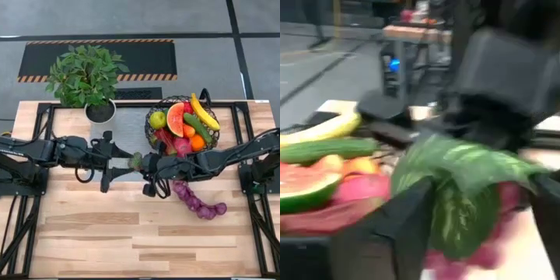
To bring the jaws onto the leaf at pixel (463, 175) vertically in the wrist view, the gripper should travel 0.2 inches up.
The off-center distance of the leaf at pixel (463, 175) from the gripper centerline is 0.3 inches to the left.
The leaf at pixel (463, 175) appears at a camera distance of 4.3 inches.
